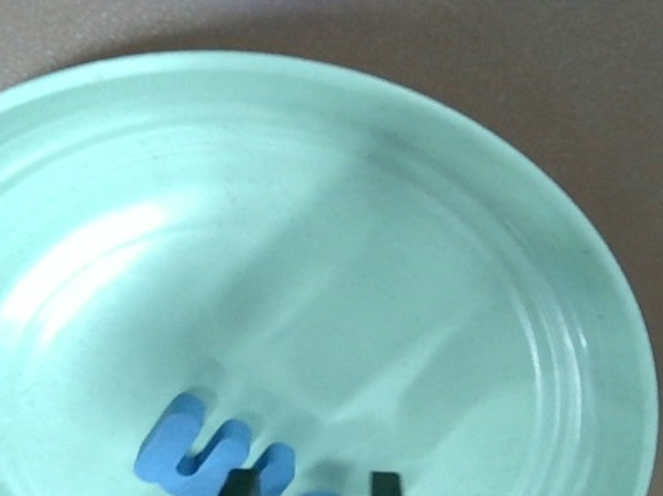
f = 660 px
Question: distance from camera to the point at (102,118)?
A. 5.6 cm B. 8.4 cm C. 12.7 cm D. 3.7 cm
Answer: C

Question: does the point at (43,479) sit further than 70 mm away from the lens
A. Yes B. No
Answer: A

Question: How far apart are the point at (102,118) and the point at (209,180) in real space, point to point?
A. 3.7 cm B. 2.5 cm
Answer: B

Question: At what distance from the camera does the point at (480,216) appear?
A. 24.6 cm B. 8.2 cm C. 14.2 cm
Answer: C

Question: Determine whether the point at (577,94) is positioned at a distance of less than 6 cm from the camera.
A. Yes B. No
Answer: B

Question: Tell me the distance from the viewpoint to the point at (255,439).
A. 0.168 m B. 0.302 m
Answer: A

